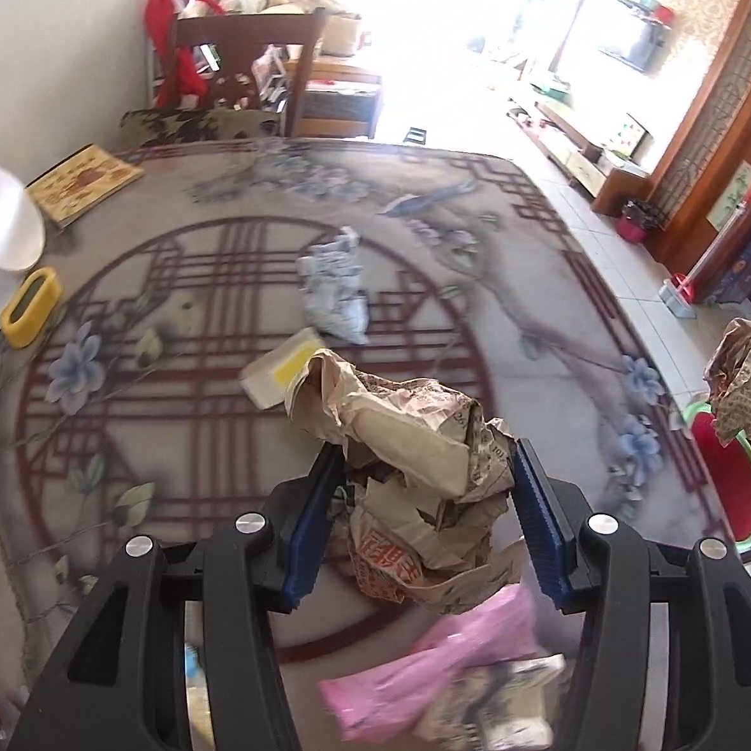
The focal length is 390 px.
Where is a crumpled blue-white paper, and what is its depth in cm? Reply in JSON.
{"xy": [335, 287], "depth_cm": 29.6}
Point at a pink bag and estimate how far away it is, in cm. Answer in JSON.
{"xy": [428, 676], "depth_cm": 14.6}
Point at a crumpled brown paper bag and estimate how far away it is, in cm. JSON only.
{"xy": [408, 433], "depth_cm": 9.4}
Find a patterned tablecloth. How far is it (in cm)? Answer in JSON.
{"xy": [173, 433], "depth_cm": 23.9}
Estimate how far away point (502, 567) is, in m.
0.098
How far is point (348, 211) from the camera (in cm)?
44.3
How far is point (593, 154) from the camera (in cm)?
237.8
